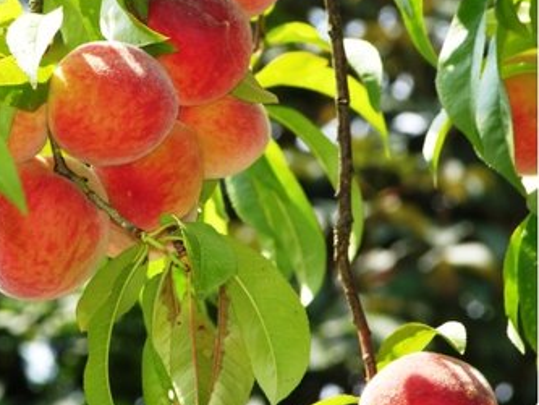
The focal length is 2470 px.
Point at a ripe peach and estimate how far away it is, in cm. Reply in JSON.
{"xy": [39, 234], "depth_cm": 126.8}
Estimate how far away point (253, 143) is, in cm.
133.1
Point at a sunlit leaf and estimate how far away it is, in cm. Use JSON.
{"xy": [269, 324], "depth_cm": 129.2}
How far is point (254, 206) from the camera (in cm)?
152.6
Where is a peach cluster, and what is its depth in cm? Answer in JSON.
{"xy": [140, 109], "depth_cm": 120.4}
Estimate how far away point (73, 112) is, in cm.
121.1
